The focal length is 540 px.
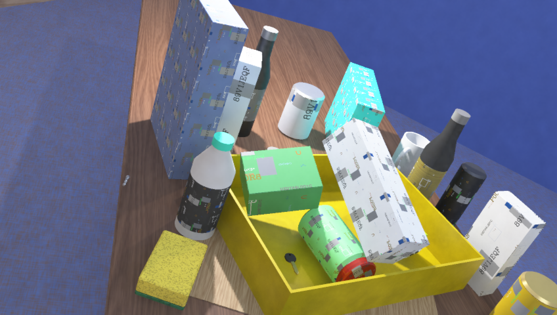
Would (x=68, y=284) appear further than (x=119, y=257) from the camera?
Yes

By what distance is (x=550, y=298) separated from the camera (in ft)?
2.647

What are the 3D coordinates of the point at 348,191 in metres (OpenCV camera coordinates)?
(0.111, 0.055, 0.846)

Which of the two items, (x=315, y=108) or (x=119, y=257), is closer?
(x=119, y=257)

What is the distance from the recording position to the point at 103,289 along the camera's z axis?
1.824 meters

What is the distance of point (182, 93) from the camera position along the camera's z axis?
2.895 feet

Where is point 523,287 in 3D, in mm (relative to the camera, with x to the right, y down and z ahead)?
(375, 199, 819)

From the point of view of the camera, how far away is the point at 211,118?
0.875 metres

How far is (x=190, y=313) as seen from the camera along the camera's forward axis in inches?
27.54

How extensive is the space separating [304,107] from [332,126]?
0.101 metres

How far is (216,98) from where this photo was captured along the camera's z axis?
855 millimetres

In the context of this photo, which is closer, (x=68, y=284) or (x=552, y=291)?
(x=552, y=291)

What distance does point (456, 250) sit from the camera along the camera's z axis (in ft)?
3.107

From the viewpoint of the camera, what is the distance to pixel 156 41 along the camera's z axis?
137.9 cm

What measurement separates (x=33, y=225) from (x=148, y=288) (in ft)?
4.816

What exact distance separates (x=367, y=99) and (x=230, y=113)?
0.961 ft

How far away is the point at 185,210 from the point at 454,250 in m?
0.485
